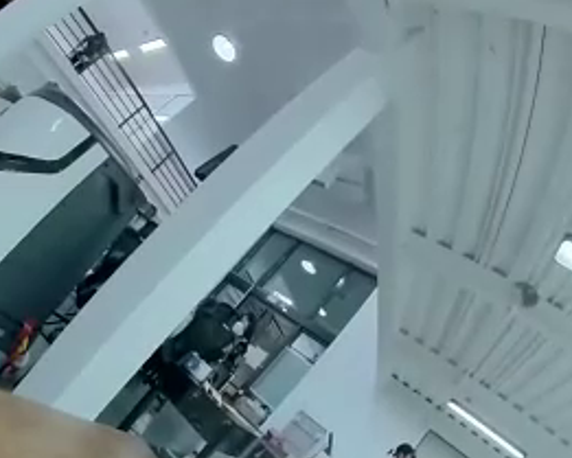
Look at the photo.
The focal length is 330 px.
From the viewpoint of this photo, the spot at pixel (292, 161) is 4.4 ft away.
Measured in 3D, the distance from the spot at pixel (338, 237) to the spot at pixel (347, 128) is 20.2 ft.
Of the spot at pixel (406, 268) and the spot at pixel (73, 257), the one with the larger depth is the spot at pixel (406, 268).
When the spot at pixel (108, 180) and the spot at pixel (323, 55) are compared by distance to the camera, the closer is the spot at pixel (108, 180).
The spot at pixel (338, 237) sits 25.0 ft from the camera.
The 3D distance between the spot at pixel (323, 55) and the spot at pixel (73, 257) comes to 15.6 ft.
